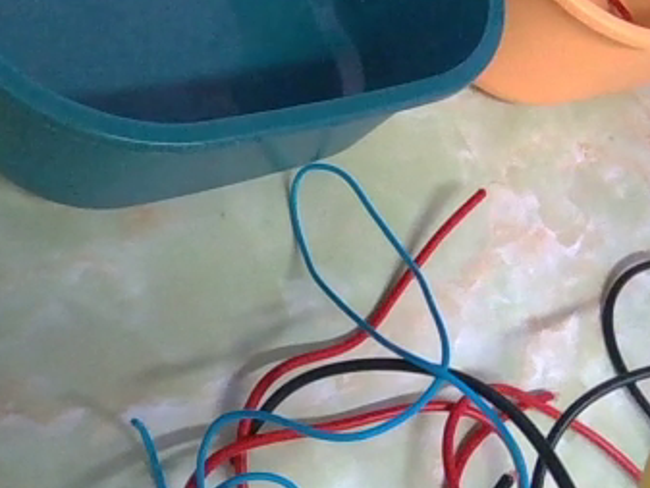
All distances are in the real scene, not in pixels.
I'm wondering how far the point at x=556, y=467 is from the point at x=325, y=236. Tell me briefly. Answer: roughly 3.8 inches
Has the point at x=325, y=236 got more than 20 inches of space between it and the camera? Answer: no
Say the depth of the point at x=510, y=203. Tell me briefly. Answer: Approximately 11.4 inches.
